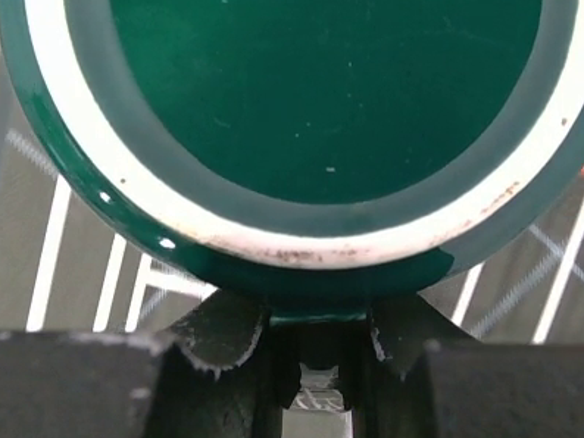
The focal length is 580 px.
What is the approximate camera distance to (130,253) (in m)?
0.231

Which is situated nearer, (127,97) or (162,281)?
(127,97)

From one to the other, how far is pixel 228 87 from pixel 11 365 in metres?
0.043

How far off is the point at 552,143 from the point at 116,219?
0.054 m

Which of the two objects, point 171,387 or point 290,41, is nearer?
point 171,387

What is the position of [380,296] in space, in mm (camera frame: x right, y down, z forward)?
(12, 10, 76)

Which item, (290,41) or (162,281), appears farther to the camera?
(162,281)

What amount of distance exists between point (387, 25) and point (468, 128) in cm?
1.6

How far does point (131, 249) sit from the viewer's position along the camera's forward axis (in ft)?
0.757

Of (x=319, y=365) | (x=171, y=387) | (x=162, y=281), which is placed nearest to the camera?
(x=171, y=387)

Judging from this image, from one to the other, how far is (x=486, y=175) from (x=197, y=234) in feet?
0.116

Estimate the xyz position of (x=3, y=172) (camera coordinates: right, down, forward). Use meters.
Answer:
(-0.109, -0.018, 0.224)

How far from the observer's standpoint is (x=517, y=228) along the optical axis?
7.2cm

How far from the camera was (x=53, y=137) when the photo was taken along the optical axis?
0.225 ft

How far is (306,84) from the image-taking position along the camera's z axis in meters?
0.069

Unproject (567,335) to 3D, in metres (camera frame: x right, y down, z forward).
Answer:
(0.112, 0.048, 0.232)

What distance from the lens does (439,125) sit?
2.72 inches

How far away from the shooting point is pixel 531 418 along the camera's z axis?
32mm

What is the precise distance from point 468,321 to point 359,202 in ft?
0.585

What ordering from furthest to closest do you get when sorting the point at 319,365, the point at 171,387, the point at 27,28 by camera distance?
the point at 319,365, the point at 27,28, the point at 171,387

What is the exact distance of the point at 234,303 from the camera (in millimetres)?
95

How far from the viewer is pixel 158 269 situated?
9.14 inches
